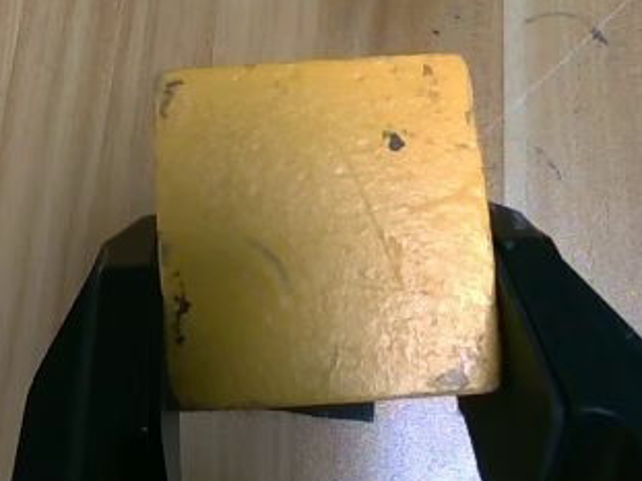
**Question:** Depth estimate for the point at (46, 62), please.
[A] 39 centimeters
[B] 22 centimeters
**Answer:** [B]

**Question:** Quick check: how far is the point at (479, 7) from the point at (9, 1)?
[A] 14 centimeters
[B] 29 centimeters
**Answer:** [A]

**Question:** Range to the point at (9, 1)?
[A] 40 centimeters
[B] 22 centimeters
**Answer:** [B]

